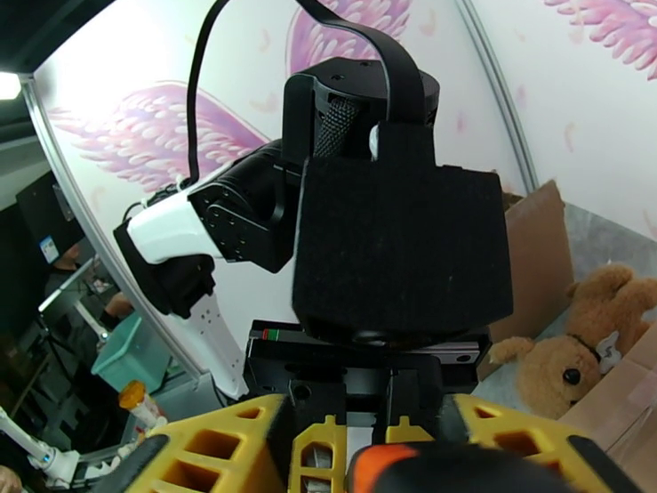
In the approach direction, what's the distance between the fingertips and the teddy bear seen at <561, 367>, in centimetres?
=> Approximately 17.9 centimetres.
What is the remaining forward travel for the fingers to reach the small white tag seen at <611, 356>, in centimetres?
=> Approximately 18.6 centimetres.
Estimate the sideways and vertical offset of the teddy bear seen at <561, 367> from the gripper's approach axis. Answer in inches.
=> Right: 8.5 inches and down: 8.6 inches.
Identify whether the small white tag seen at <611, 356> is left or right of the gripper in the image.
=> Right.
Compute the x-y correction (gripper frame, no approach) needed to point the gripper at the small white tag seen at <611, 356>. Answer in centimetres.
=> Right: 29.8 centimetres and down: 22.4 centimetres.
